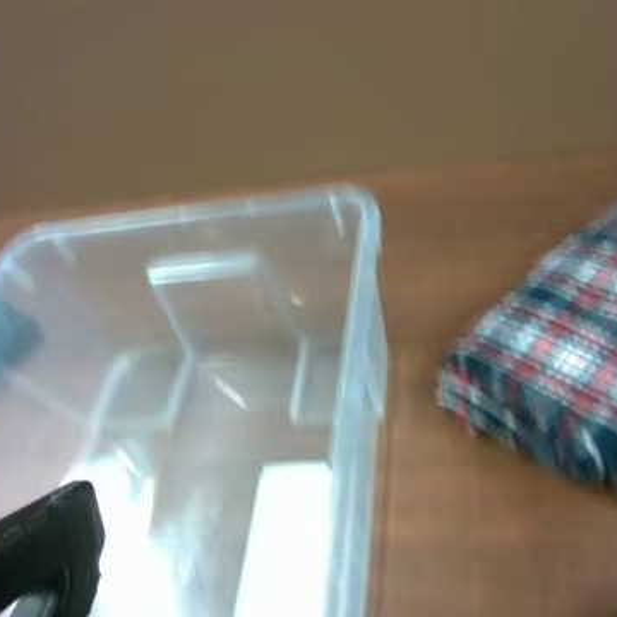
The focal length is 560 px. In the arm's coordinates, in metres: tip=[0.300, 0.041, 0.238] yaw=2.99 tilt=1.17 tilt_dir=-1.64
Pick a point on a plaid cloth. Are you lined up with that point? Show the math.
Plaid cloth: at (590, 369)
Where the gripper would land if it went straight down: below the image
Offset right in the image ≈ 0.087 m
Offset up in the image ≈ 0.152 m
Image right, in the arm's axes = (cos(yaw), sin(yaw)) = (cos(2.99), sin(2.99)) = (-0.989, 0.151)
Image up, in the arm's axes = (-sin(yaw), cos(yaw)) = (-0.151, -0.989)
Move = offset right × image right + offset up × image up = 0.087 × (-0.989, 0.151) + 0.152 × (-0.151, -0.989) = (-0.109, -0.137) m
New position = tip + move = (0.300, 0.041) + (-0.109, -0.137) = (0.191, -0.096) m
Length of the move = √((-0.109)² + (-0.137)²) = 0.175 m
Lined up (within 0.02 m)? 0.175 ≥ 0.02, so no
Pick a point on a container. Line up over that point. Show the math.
Container: at (156, 365)
Where the gripper would land if it went straight down: below the image
Offset right in the image ≈ -0.243 m
Offset up in the image ≈ 0.238 m
Image right, in the arm's axes = (cos(yaw), sin(yaw)) = (cos(2.99), sin(2.99)) = (-0.989, 0.151)
Image up, in the arm's axes = (-sin(yaw), cos(yaw)) = (-0.151, -0.989)
Move = offset right × image right + offset up × image up = -0.243 × (-0.989, 0.151) + 0.238 × (-0.151, -0.989) = (0.204, -0.272) m
New position = tip + move = (0.300, 0.041) + (0.204, -0.272) = (0.504, -0.231) m
Length of the move = √(0.204² + (-0.272)²) = 0.340 m
Already lined up (within 0.02 m)? 0.340 ≥ 0.02, so no
